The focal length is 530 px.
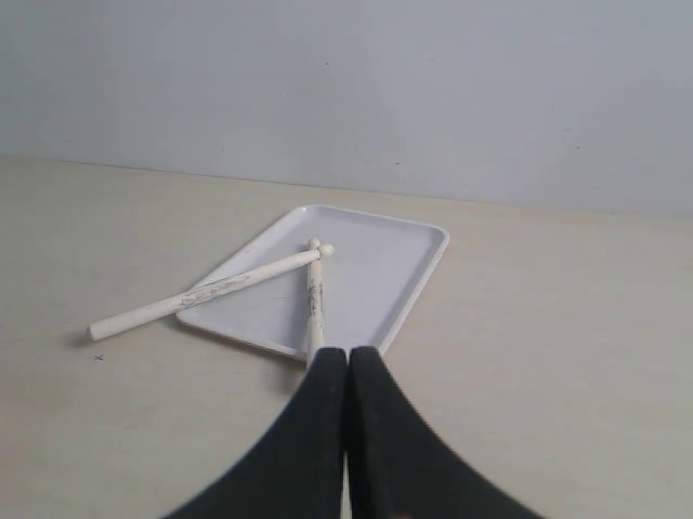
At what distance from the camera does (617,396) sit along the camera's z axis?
0.38 metres

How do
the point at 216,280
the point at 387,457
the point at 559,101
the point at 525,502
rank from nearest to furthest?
the point at 387,457
the point at 525,502
the point at 216,280
the point at 559,101

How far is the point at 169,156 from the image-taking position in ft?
2.50

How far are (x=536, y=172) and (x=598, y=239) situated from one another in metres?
0.11

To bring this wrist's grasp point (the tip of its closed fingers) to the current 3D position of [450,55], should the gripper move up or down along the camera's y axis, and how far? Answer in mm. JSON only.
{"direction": "up", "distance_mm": 236}

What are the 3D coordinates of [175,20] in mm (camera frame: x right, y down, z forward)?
(-206, -268, 656)

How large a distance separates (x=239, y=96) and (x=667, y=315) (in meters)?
0.53

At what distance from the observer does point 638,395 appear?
1.251 feet

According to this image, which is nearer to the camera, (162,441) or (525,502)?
(525,502)

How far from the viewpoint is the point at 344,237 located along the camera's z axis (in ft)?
1.93

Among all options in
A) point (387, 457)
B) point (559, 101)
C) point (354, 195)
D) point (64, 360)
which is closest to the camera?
point (387, 457)

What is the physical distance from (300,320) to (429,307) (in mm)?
115

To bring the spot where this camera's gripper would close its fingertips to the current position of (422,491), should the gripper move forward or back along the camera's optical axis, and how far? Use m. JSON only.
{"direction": "back", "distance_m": 0.054}

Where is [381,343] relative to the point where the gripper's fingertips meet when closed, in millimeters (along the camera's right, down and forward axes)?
(30, 51, 308)

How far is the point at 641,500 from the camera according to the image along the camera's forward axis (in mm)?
310

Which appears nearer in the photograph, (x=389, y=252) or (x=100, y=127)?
(x=389, y=252)

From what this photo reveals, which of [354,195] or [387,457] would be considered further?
[354,195]

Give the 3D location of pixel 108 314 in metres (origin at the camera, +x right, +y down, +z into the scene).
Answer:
(-0.208, 0.066, 0.475)

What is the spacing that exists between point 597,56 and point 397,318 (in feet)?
1.14

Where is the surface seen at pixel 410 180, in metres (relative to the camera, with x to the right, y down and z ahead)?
(0.085, -0.077, 0.683)

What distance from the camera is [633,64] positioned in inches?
21.63

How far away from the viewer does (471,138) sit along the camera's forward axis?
2.079 feet

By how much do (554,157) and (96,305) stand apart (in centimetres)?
51.0

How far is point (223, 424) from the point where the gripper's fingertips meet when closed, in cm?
27.2

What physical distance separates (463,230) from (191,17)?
41.4 centimetres

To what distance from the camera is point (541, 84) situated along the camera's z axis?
1.912ft

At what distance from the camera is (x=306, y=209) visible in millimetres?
641
